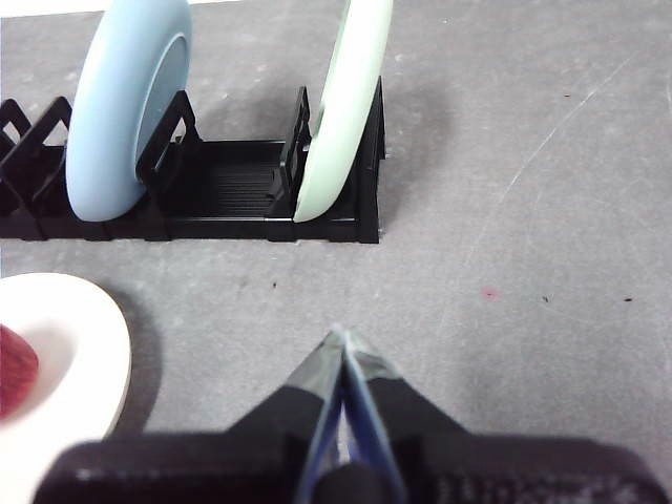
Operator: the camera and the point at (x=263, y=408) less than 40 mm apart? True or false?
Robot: false
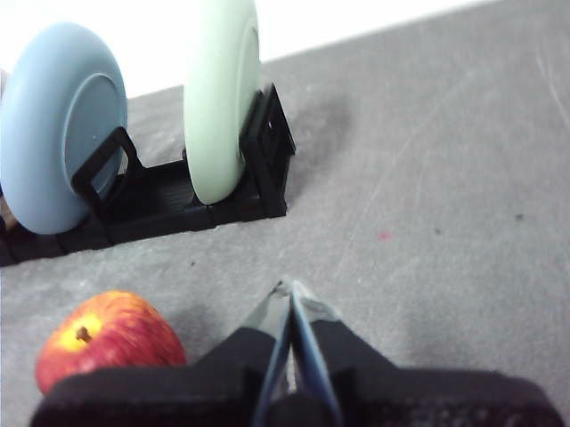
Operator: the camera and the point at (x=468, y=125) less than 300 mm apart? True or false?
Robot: false
